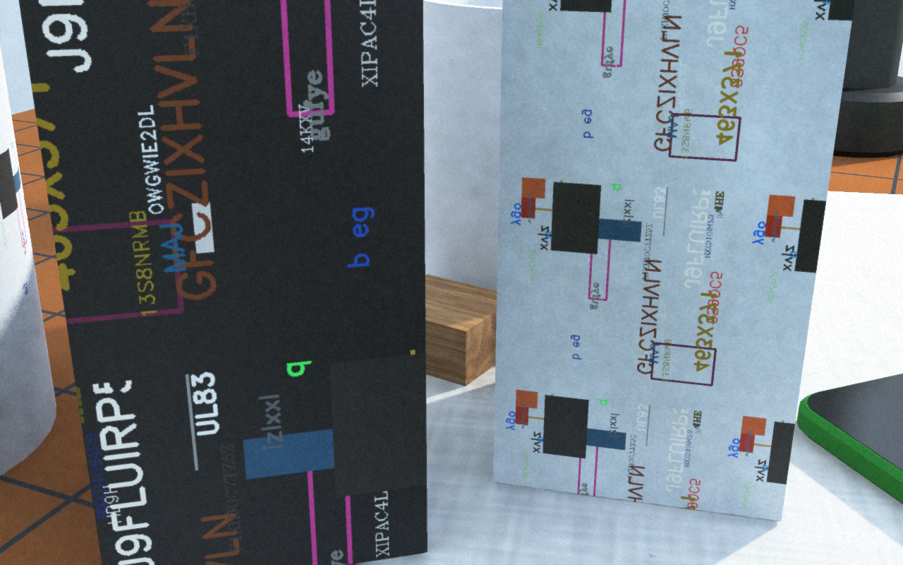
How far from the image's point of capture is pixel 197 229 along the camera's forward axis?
198 mm

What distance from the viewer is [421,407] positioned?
22.4 cm

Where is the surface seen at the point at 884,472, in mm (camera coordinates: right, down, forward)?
(108, 47, 260)

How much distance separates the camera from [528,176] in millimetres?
234

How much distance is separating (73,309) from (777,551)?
0.162 metres

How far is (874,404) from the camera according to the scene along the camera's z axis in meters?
0.289

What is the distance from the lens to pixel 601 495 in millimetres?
259

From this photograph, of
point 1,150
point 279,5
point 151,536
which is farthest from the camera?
point 1,150

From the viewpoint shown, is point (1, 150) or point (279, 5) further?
point (1, 150)

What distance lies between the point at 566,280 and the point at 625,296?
0.045ft

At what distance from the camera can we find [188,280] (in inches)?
7.93

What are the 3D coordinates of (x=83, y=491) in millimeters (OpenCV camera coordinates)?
(-93, 53, 265)

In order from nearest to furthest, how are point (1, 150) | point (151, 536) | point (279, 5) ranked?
point (279, 5) < point (151, 536) < point (1, 150)

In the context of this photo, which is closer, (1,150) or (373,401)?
(373,401)

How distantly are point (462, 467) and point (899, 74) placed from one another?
350.6 cm

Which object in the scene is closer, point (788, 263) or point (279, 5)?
point (279, 5)

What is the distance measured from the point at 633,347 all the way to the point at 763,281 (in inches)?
1.30

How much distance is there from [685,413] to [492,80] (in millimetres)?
125

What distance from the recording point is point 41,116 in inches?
7.25

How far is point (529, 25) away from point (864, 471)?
14.3cm

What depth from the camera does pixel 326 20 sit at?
0.624 feet

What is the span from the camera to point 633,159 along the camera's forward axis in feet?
0.745

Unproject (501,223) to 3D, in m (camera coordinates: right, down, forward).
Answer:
(0.011, -0.013, 0.240)
